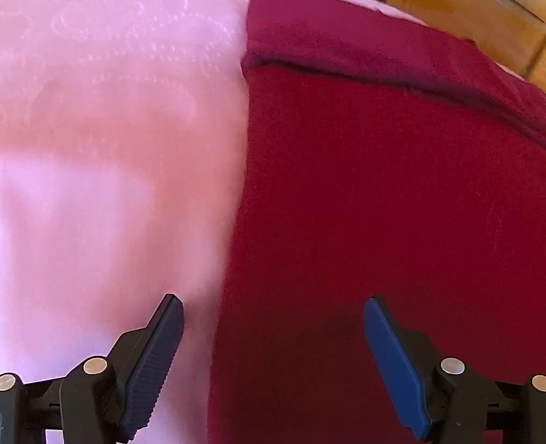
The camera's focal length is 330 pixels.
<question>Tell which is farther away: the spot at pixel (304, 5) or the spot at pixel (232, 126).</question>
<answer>The spot at pixel (304, 5) is more distant.</answer>
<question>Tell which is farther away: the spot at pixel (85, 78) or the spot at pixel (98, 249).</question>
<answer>The spot at pixel (85, 78) is more distant.</answer>
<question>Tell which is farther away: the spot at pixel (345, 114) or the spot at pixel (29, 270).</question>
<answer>The spot at pixel (345, 114) is more distant.</answer>
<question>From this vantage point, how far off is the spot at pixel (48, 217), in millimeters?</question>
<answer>Around 132 mm.</answer>
